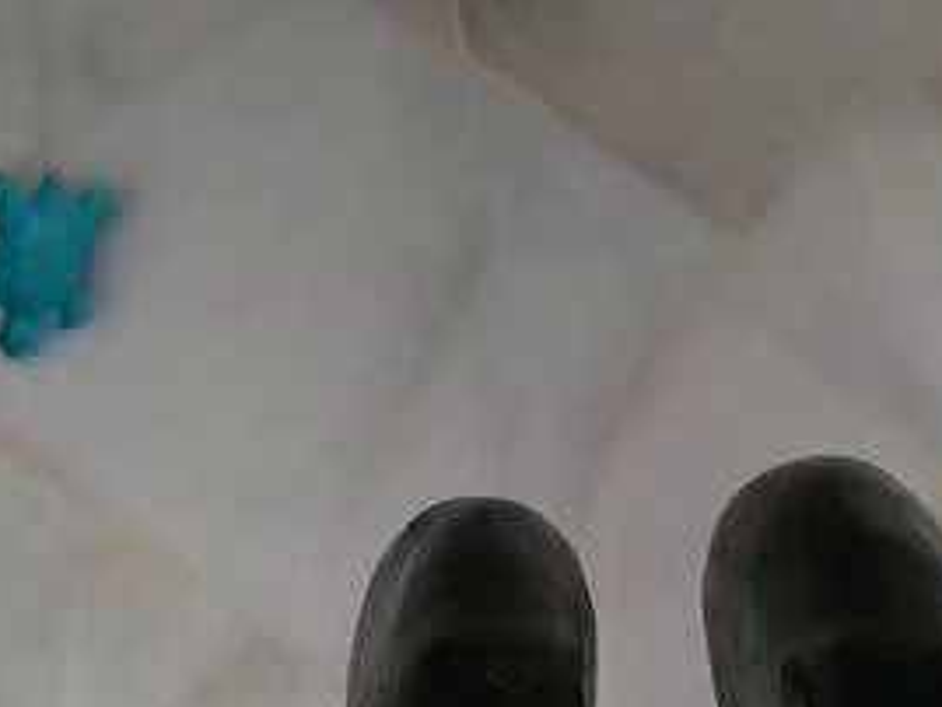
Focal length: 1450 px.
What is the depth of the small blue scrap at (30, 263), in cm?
74.1
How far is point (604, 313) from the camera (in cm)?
70.7
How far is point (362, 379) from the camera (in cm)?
71.1
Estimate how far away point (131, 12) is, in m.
0.749
